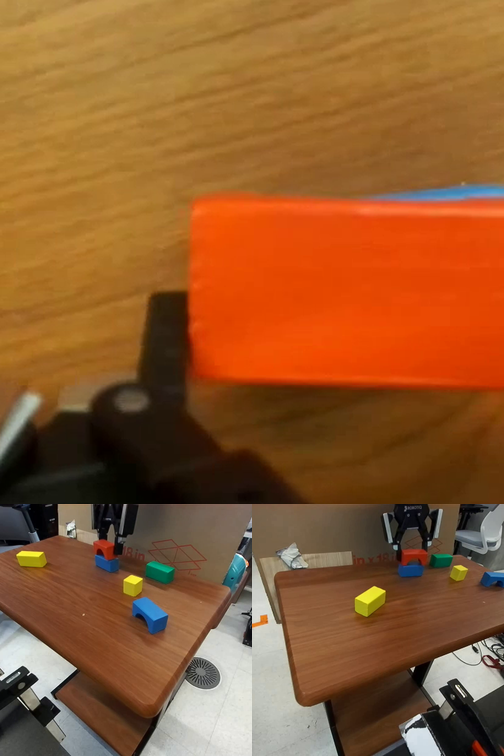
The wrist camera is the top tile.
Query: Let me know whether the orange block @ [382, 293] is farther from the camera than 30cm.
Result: Nope
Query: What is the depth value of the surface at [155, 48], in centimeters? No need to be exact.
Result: Depth: 20cm.
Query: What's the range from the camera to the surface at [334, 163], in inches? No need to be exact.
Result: Close to 8in.
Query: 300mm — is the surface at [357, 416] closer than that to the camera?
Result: Yep
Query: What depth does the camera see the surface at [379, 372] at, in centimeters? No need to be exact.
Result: 15cm.
